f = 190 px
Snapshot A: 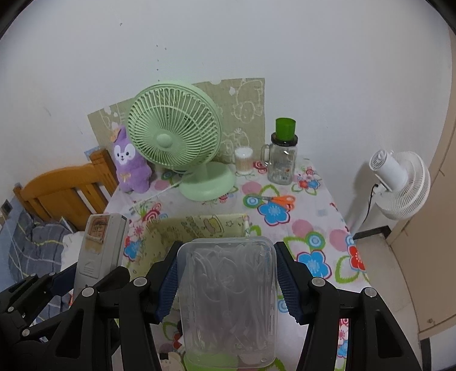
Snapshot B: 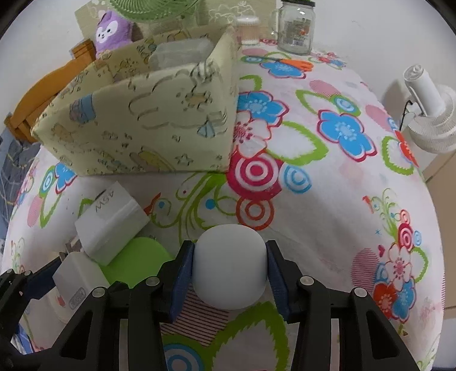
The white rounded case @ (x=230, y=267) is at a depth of 0.10 m.
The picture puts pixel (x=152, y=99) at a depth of 0.09 m.
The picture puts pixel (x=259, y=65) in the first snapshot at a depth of 0.44 m.
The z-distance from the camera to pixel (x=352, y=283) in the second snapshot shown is 0.10 m.
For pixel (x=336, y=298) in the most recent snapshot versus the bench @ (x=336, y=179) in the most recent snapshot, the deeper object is the bench @ (x=336, y=179) in the most recent snapshot.
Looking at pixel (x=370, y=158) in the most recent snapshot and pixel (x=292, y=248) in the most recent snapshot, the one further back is pixel (x=370, y=158) in the most recent snapshot.
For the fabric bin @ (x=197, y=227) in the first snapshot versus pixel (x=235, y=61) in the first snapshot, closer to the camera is the fabric bin @ (x=197, y=227) in the first snapshot.
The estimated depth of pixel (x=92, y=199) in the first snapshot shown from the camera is 0.69 m.
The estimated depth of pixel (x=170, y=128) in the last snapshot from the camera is 0.11 m.
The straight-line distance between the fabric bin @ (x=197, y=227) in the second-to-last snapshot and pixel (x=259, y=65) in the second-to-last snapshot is 0.45 m.
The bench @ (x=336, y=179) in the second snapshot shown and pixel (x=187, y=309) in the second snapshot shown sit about 0.16 m from each other.
